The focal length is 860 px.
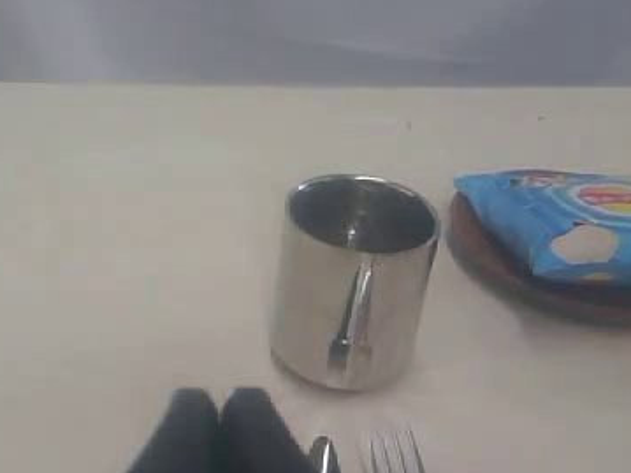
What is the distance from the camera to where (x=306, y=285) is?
0.362m

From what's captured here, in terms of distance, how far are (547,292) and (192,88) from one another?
342 mm

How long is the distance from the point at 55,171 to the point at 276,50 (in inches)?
17.27

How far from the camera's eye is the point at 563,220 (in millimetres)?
452

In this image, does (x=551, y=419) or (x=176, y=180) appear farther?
(x=176, y=180)

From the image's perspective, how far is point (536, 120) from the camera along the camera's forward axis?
0.691 metres

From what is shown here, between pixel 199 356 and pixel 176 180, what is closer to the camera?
pixel 199 356

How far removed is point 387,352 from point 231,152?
25.1 centimetres

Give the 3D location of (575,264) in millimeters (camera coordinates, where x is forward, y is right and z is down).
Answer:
(429, 123, 13)

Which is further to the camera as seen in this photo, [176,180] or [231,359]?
[176,180]

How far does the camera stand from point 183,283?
450 millimetres

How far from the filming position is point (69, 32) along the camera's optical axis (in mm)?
850

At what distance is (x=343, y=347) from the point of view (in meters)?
0.372

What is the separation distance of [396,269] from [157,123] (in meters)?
0.316

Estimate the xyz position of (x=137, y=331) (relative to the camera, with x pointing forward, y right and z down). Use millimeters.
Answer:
(411, -86, 46)

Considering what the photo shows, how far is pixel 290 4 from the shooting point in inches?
35.58

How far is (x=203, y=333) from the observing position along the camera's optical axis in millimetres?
416

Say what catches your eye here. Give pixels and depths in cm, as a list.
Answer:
- blue chips bag (616, 222): 45.2 cm
- steel cup (355, 282): 35.1 cm
